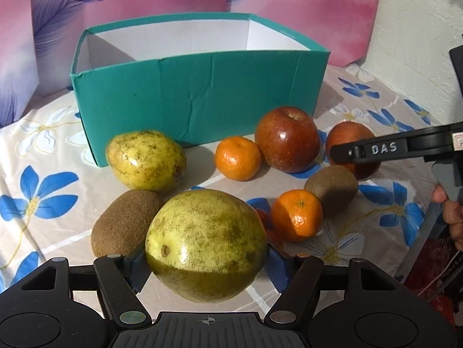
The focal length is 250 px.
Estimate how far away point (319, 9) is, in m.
0.436
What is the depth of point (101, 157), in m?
0.245
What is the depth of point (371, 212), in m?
0.227
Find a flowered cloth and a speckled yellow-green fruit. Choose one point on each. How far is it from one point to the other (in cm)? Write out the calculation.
Flowered cloth: pixel (22, 195), depth ≈ 22.2 cm
Speckled yellow-green fruit: pixel (205, 246), depth ≈ 10.6 cm
Offset in the image plane ≈ 19.9 cm
Depth offset = 22.2 - 10.6 = 11.6 cm
Total distance = √(offset in the image plane² + depth offset²) = √(19.9² + 11.6²) = 23.0 cm
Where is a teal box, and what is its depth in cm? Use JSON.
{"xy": [198, 77], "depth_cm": 21.4}
